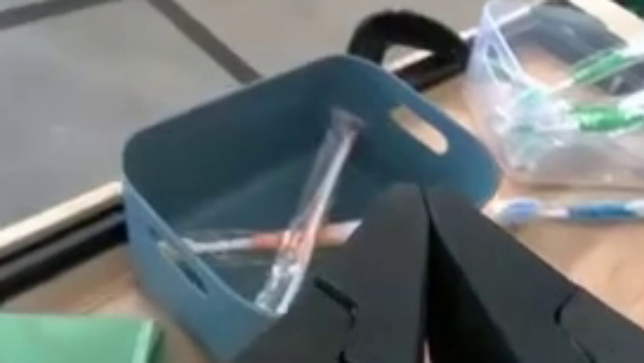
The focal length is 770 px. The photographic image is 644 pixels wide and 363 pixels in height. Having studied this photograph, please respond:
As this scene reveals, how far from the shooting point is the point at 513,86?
1.962 ft

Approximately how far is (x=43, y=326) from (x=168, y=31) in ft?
5.832

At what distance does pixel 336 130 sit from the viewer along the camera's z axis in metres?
0.513

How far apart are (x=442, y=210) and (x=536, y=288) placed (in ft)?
0.076

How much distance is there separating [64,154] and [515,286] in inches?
66.26

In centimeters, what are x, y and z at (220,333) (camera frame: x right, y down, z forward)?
(-4.9, 7.3, 38.2)

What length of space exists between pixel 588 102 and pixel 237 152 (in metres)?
0.310

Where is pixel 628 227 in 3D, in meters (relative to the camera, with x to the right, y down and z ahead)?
(0.232, 0.034, 0.576)

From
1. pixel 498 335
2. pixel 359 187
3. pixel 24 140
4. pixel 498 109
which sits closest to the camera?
pixel 498 335

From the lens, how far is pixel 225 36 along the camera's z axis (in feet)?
6.991

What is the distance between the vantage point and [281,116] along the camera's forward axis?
493 millimetres

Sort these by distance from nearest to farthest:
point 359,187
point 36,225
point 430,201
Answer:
point 430,201
point 36,225
point 359,187

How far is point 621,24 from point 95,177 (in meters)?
1.153

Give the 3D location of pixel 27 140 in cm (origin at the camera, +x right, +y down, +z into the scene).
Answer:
(-63.1, -9.1, 165.9)

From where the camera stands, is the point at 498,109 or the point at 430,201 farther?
the point at 498,109

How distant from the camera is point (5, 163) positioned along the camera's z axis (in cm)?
159.5

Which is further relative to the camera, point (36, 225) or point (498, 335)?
point (36, 225)

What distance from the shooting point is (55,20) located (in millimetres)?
1992

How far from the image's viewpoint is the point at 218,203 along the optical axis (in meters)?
0.480

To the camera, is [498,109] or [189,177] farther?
[498,109]

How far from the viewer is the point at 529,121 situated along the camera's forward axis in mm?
595

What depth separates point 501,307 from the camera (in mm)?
71

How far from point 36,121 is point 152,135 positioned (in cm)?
140.5
